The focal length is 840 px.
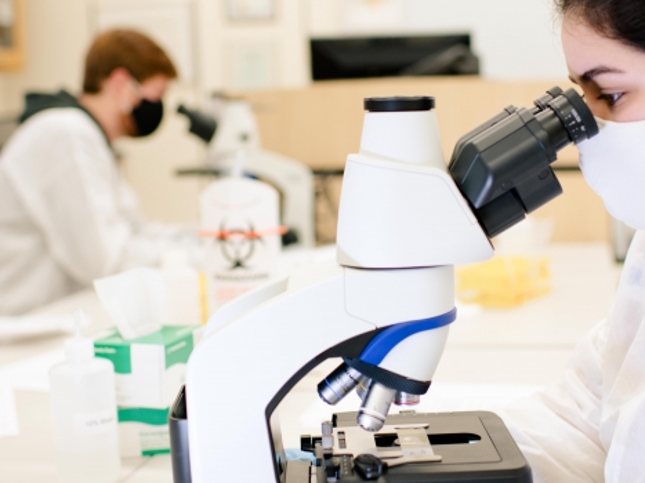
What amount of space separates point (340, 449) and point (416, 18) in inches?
154

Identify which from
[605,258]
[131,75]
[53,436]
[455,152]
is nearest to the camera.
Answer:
[455,152]

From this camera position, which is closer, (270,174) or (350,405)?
(350,405)

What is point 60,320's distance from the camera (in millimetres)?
1650

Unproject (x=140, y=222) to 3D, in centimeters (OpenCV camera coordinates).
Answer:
(-56, -6, 263)

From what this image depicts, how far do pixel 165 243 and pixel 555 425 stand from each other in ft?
4.98

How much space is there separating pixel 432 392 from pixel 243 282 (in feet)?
1.23

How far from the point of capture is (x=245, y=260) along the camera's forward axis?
1392 millimetres

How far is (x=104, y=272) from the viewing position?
2.24 m

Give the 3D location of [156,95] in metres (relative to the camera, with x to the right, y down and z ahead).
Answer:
(-0.52, -0.46, 2.68)

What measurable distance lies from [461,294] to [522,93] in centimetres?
90

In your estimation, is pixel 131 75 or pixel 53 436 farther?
pixel 131 75

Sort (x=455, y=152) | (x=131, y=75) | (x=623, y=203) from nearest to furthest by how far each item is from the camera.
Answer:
(x=455, y=152), (x=623, y=203), (x=131, y=75)

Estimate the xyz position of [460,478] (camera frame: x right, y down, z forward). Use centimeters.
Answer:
(12, 20, 70)

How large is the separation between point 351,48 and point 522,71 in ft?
5.83

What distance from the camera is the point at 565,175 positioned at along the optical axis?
2345 millimetres

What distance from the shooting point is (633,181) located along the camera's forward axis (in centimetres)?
84

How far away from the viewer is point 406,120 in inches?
26.2

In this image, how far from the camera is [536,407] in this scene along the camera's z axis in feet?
3.32

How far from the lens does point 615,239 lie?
199cm

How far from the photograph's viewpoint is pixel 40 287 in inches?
91.7

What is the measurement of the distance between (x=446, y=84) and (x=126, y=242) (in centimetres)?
103

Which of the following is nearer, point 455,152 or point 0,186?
point 455,152
